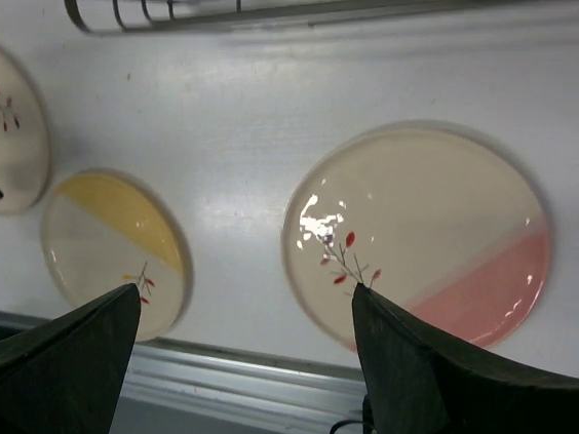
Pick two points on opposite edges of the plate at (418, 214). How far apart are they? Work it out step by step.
Actual size ~ 21.0 cm
Opposite edges: (282, 239), (548, 235)
Size in the image = sqrt((548 - 282)**2 + (239 - 235)**2) = 266 px
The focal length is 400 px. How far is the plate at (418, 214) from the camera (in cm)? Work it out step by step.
Distance from the camera = focal length * actual size / size in the image = 400 * 21.0 / 266 = 31.6 cm
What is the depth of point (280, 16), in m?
0.32
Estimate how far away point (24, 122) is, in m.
0.46
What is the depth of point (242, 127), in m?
0.36
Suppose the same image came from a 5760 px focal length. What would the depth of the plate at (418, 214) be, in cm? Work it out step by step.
Distance from the camera = focal length * actual size / size in the image = 5760 * 21.0 / 266 = 454.7 cm
